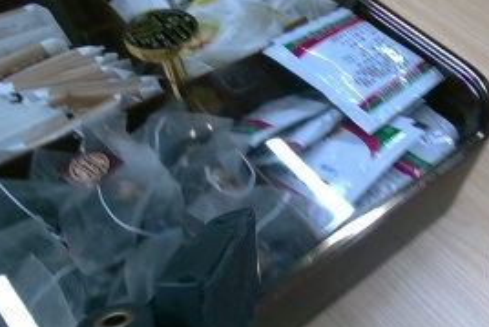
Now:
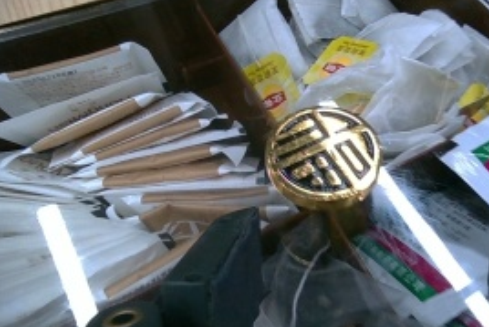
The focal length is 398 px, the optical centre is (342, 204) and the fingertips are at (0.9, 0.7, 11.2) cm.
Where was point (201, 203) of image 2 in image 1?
[94, 91]
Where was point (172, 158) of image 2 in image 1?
[72, 74]
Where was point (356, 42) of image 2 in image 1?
out of view
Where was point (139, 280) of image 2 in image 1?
[49, 135]
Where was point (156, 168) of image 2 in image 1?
[60, 84]
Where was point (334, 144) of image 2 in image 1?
[169, 27]
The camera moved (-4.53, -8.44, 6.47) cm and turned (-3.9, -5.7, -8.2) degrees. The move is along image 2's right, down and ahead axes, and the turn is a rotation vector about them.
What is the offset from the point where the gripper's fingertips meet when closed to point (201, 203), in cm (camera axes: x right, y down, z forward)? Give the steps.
In image 1: (94, 91)
Lens distortion: small
Corrected for the turn = (94, 91) rotated by (3.9, 5.7, 8.2) degrees = (160, 37)
Disparity in y = 37 - 203 = -166 px
Pixels from centre = 37 - 204 = -167 px
Depth = (focal length × move down - pixels from centre × move ahead) / disparity = (398 × (-8.44) - (-167) × 6.47) / (-166) = (-3359.12 - (-1080.49)) / (-166) = -2278.63 / (-166) = 13.7 cm
Right of the camera = (x - centre x) × depth / focal length = (201 - 342) × 13.7 / 398 = -4.9 cm
Down from the camera = (y - centre y) × depth / focal length = (203 - 204) × 13.7 / 398 = 0.0 cm
Offset = (right, down, depth) - fingertips = (-4.9, 0.0, 13.7) - (0.9, 0.7, 11.2) = (-5.8, -0.7, 2.5) cm
Between the fingers? no
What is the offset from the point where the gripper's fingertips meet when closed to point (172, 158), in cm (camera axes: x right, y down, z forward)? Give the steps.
In image 1: (72, 74)
Lens distortion: small
Corrected for the turn = (72, 74) rotated by (3.9, 5.7, 8.2) degrees = (142, 18)
Disparity in y = 18 - 158 = -140 px
Pixels from centre = 18 - 204 = -186 px
Depth = (focal length × move down - pixels from centre × move ahead) / disparity = (398 × (-8.44) - (-186) × 6.47) / (-140) = (-3359.12 - (-1203.42)) / (-140) = -2155.7 / (-140) = 15.4 cm
Right of the camera = (x - centre x) × depth / focal length = (172 - 342) × 15.4 / 398 = -6.6 cm
Down from the camera = (y - centre y) × depth / focal length = (158 - 204) × 15.4 / 398 = -1.8 cm
Offset = (right, down, depth) - fingertips = (-6.6, -1.8, 15.4) - (0.9, 0.7, 11.2) = (-7.5, -2.5, 4.2) cm
Between the fingers? no
